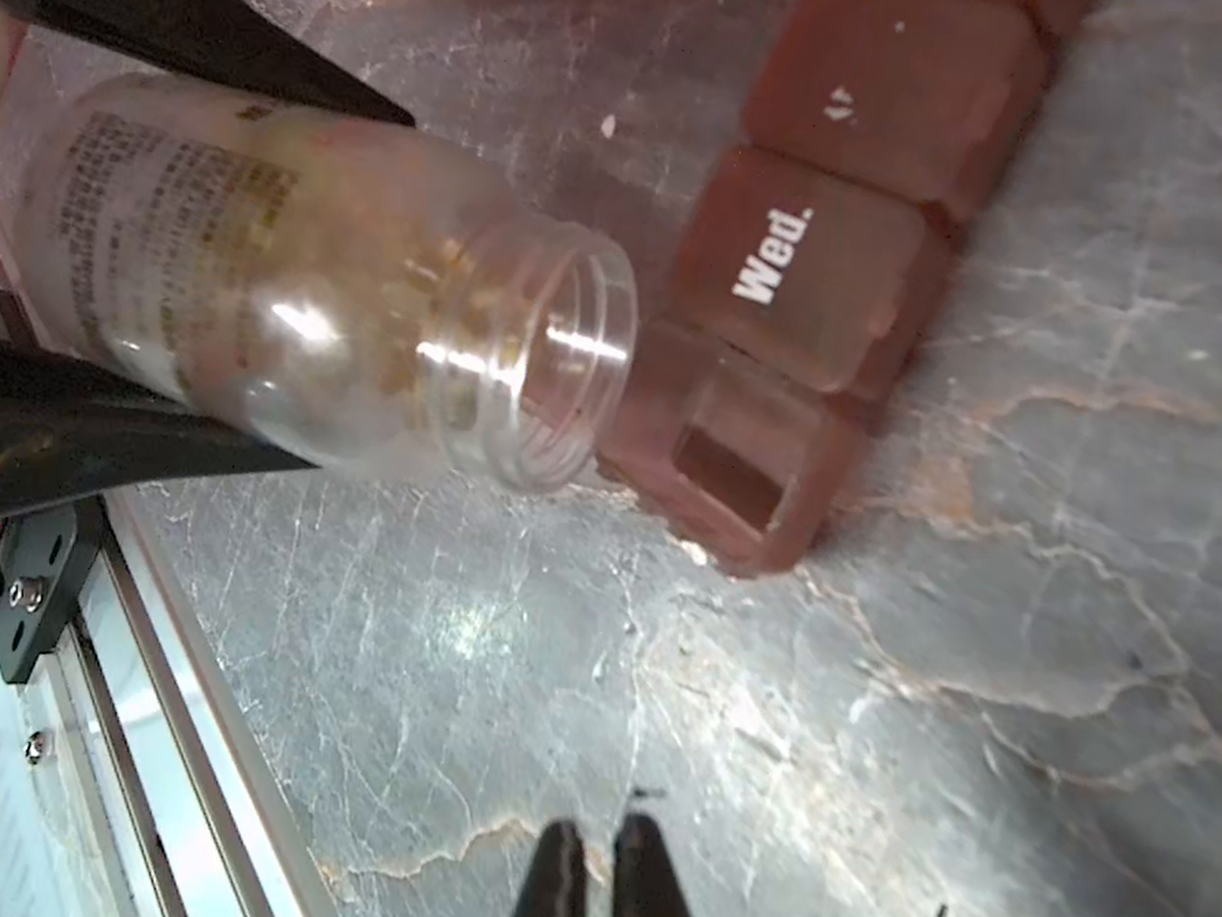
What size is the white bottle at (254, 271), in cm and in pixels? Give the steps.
Actual size: about 9.7 cm
Endpoints: (17, 217), (627, 356)
Size in the image = sqrt((627 - 17)^2 + (356 - 217)^2) = 626 px
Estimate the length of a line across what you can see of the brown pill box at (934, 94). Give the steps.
Actual size: about 3.9 cm
Endpoints: (784, 31), (1021, 131)
Size in the image = sqrt((1021 - 784)^2 + (131 - 31)^2) = 257 px
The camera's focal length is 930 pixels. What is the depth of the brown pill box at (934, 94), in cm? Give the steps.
Distance = focal length * actual size / size in the image = 930 * 3.9 / 257 = 14.1 cm
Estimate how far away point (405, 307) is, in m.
0.121
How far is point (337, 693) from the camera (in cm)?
22.5
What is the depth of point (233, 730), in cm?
25.2
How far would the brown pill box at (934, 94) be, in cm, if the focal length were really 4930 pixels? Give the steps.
Distance = focal length * actual size / size in the image = 4930 * 3.9 / 257 = 74.8 cm
